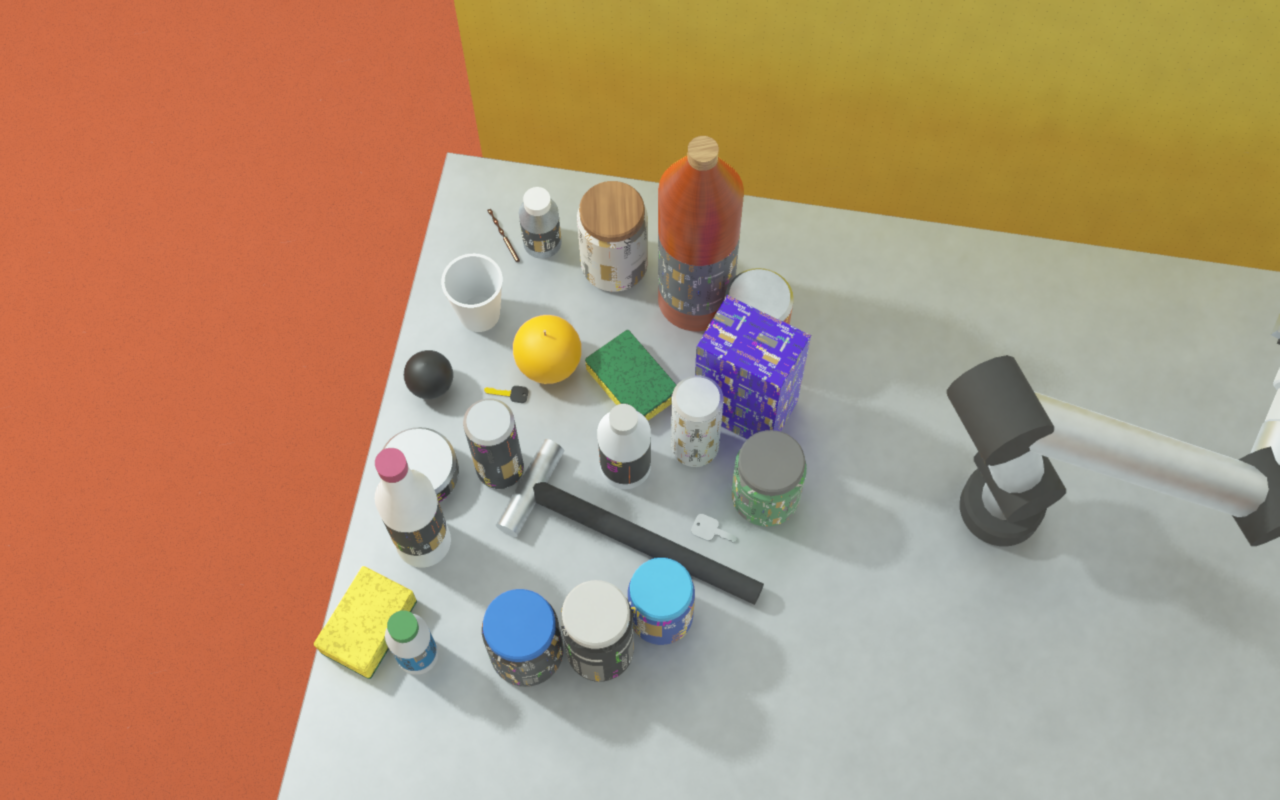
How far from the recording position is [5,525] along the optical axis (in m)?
2.436

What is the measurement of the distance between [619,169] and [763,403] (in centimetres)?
61.3

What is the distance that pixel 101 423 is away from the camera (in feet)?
8.219

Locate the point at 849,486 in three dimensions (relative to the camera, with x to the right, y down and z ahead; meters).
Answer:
(0.230, 0.095, 1.714)

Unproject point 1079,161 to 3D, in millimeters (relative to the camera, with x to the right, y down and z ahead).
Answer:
(544, -295, 1932)

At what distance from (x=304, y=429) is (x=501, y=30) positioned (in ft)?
2.838

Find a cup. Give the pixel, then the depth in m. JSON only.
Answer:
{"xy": [474, 289], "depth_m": 1.797}

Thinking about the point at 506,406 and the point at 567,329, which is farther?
the point at 567,329

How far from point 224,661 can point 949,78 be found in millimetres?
1353

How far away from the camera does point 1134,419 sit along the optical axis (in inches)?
68.65

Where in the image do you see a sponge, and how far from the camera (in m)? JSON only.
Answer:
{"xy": [631, 375], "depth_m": 1.742}

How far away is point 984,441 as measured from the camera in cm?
135.8

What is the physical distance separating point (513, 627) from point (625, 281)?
452 mm

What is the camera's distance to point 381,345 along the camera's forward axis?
2.558 m

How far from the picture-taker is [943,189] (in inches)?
80.30

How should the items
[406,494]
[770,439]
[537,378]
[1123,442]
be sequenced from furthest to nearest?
[537,378], [770,439], [406,494], [1123,442]

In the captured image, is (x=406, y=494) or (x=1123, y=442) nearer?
(x=1123, y=442)

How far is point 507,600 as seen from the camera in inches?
61.14

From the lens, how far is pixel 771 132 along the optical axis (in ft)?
6.526
